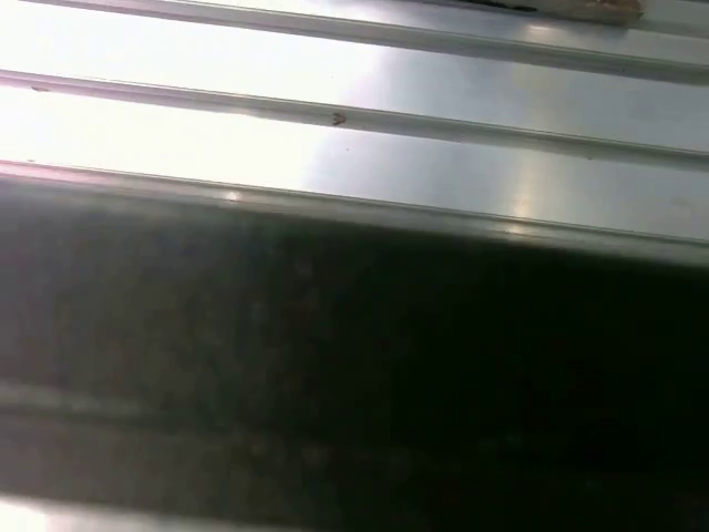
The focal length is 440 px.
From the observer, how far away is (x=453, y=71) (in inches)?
7.67

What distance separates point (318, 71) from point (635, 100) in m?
0.142

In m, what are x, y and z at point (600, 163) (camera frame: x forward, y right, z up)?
(0.193, 0.110, 0.048)

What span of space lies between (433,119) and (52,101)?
167 millimetres

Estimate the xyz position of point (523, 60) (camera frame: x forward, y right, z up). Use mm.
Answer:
(197, 78, 95)

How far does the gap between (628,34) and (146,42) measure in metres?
0.217

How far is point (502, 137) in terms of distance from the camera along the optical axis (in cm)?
19.4

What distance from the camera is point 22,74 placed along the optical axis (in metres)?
0.191

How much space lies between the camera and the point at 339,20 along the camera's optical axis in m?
0.195

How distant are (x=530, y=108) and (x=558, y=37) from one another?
36 millimetres

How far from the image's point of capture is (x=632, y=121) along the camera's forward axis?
194 mm

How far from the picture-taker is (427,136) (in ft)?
0.635

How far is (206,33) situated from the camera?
19.4cm

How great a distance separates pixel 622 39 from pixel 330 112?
136mm

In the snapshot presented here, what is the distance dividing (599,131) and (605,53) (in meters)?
0.036

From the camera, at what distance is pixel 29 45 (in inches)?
7.55

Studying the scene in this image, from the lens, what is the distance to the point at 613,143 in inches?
7.55

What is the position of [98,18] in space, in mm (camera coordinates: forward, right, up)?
(194, -113, 113)
